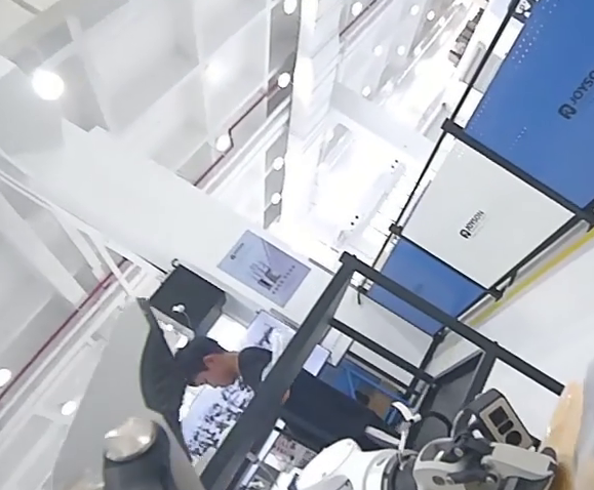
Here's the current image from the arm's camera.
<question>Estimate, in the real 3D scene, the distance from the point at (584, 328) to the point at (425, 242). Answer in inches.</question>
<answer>Just about 68.0 inches.</answer>
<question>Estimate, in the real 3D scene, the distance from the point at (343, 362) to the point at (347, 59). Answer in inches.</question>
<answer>Just about 158.3 inches.</answer>
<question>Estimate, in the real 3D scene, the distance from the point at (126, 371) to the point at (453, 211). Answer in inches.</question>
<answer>Just about 132.3 inches.</answer>
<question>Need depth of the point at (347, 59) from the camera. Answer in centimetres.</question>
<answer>Roughly 603.8 centimetres.</answer>
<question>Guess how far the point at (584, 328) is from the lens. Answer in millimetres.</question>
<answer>Maybe 2057 millimetres.</answer>
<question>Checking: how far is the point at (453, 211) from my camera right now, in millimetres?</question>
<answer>Somewhere near 3285 millimetres.</answer>
